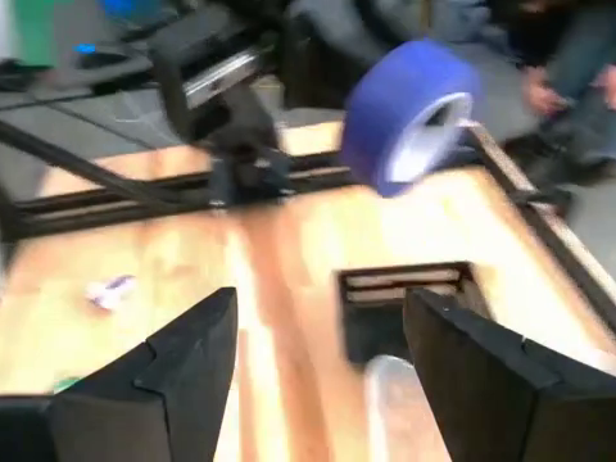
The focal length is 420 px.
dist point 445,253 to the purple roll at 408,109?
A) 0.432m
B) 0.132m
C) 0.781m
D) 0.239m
A
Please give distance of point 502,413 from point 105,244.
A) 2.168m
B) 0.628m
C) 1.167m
B
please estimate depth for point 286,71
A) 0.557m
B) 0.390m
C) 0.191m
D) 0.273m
C
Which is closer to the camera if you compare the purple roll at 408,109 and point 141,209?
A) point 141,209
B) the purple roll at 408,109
B
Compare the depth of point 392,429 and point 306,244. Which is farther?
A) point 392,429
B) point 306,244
B
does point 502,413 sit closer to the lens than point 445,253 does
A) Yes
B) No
A
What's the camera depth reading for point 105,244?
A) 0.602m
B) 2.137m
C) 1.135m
A
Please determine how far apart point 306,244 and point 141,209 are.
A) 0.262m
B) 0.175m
A
